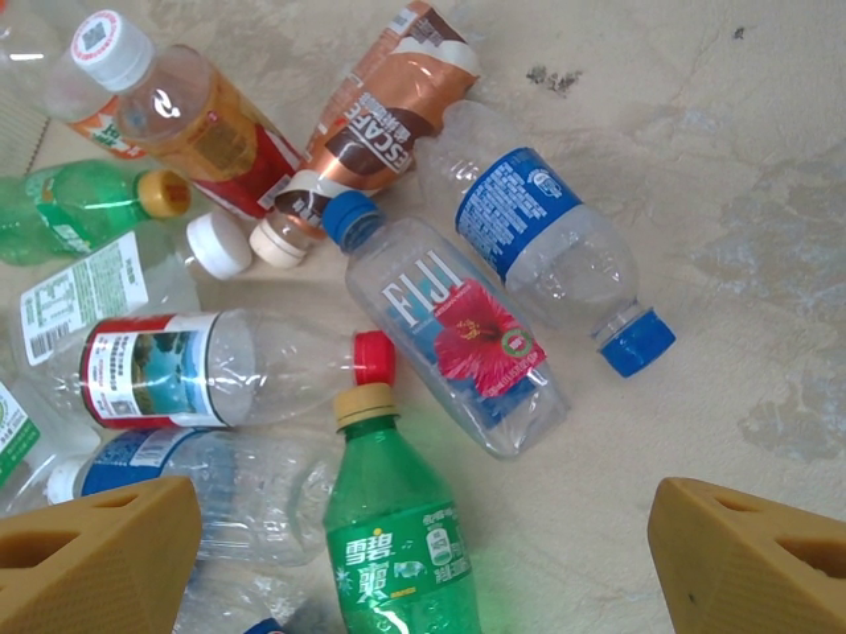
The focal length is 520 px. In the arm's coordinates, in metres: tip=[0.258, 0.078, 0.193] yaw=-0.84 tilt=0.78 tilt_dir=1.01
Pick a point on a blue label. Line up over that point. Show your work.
Blue label: pixel (518, 197)
Where the gripper would land: (519, 474)
Offset right in the picture ≈ 0.010 m
Offset up in the picture ≈ 0.124 m
Picture right, in the arm's axes = (cos(yaw), sin(yaw)) = (cos(-0.84), sin(-0.84)) = (0.667, -0.745)
Picture up, in the arm's axes = (-sin(yaw), cos(yaw)) = (0.745, 0.667)
Move = offset right · picture right + offset up · picture up = 0.010 · (0.667, -0.745) + 0.124 · (0.745, 0.667) = (0.099, 0.075) m
Goal = tip + move = (0.258, 0.078) + (0.099, 0.075) = (0.357, 0.153) m
Length of the move = √(0.099² + 0.075²) = 0.124 m
Lined up before the move (within 0.02 m)? 0.124 ≥ 0.02, so no
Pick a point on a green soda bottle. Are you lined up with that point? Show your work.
Green soda bottle: pixel (398, 551)
Where the gripper would land: (519, 474)
Offset right in the picture ≈ -0.045 m
Offset up in the picture ≈ -0.029 m
Picture right, in the arm's axes = (cos(yaw), sin(yaw)) = (cos(-0.84), sin(-0.84)) = (0.667, -0.745)
Picture up, in the arm's axes = (-sin(yaw), cos(yaw)) = (0.745, 0.667)
Move = offset right · picture right + offset up · picture up = -0.045 · (0.667, -0.745) + (-0.029) · (0.745, 0.667) = (-0.052, 0.014) m
Goal = tip + move = (0.258, 0.078) + (-0.052, 0.014) = (0.206, 0.092) m
Length of the move = √((-0.052)² + 0.014²) = 0.054 m
Lined up (within 0.02 m)? 0.054 ≥ 0.02, so no
